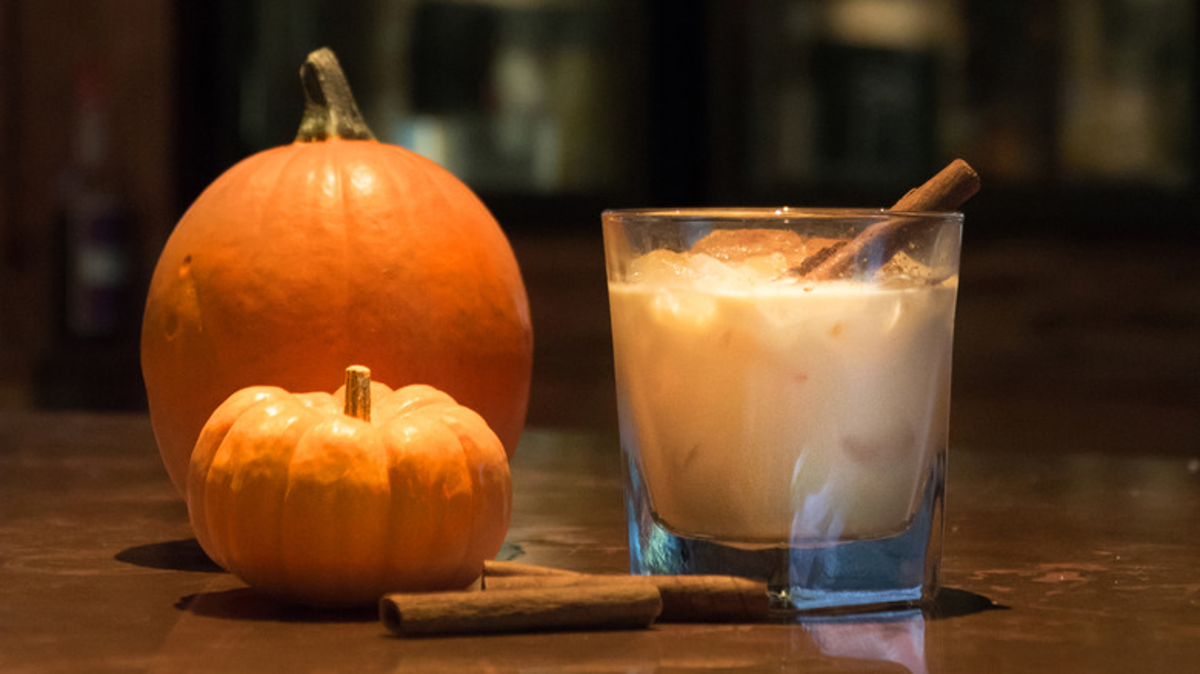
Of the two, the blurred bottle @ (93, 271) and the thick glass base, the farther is the blurred bottle.
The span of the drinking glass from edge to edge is 8.5 centimeters.
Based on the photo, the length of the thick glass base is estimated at 7.7 centimeters.
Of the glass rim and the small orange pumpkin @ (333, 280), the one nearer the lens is the glass rim.
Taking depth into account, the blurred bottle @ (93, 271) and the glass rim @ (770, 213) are 121.3 centimeters apart.
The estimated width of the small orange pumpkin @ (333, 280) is 11.0 centimeters.
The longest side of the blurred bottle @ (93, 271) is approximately 25.2 centimeters.
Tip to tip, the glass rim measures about 8.9 centimeters.
